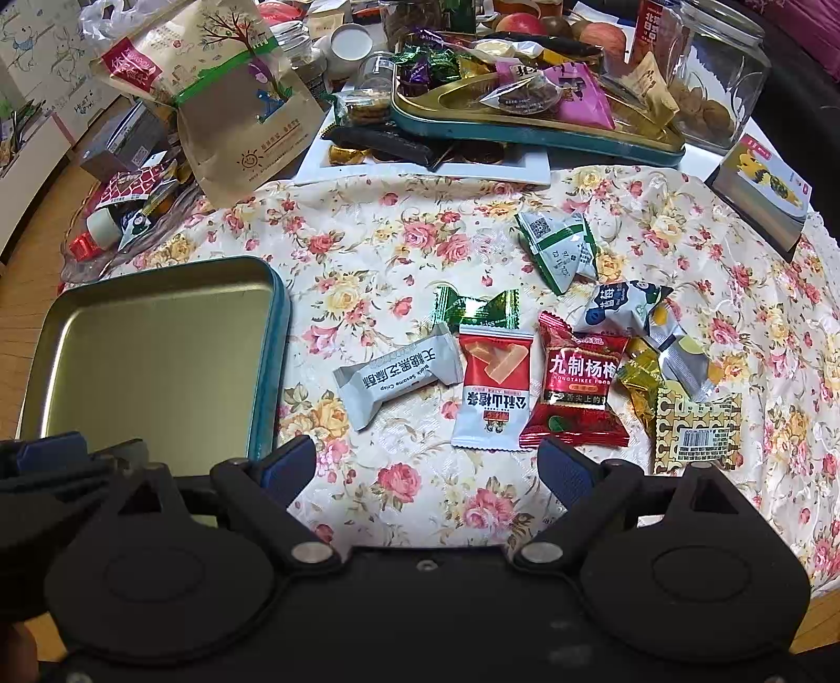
true distance the blue-and-white packet at [625, 308] to the green candy at [475, 310]	0.095 m
nearer the camera, the dark red packet at [578, 384] or the green-and-white packet at [559, 250]	The dark red packet
the red-and-white packet at [494, 389] width across	0.040 m
Distance (the red-and-white packet at [494, 389], the patterned gold packet at [699, 426])	0.135 m
farther of the green candy at [475, 310] and the blue-and-white packet at [625, 308]	The green candy
the paper bag at [237, 105] z distance from camera	0.282 m
length estimate for the red-and-white packet at [494, 389]	0.076 m
